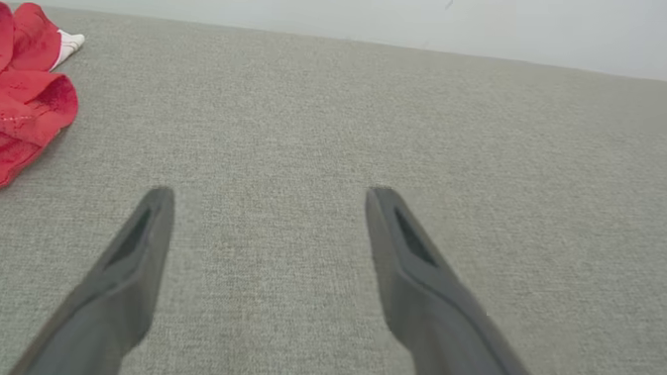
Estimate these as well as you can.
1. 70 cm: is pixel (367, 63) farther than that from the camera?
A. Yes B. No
B. No
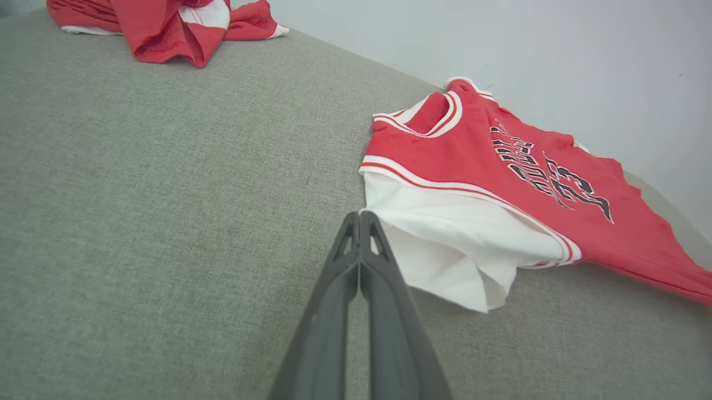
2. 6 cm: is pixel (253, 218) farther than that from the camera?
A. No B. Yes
B. Yes
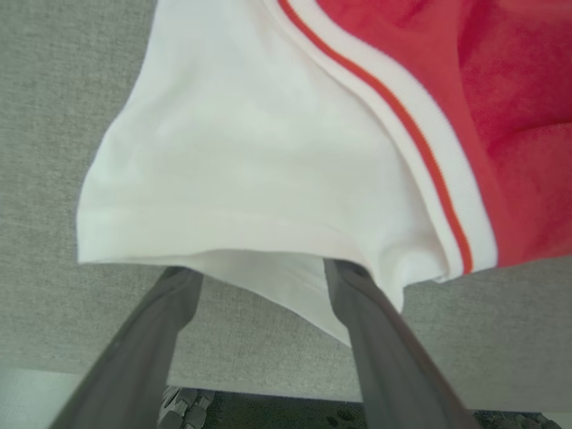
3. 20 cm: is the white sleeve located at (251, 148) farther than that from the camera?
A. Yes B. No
B. No
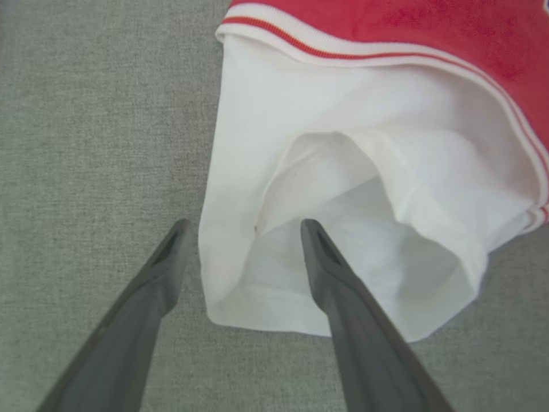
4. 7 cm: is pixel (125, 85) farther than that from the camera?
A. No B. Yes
B. Yes
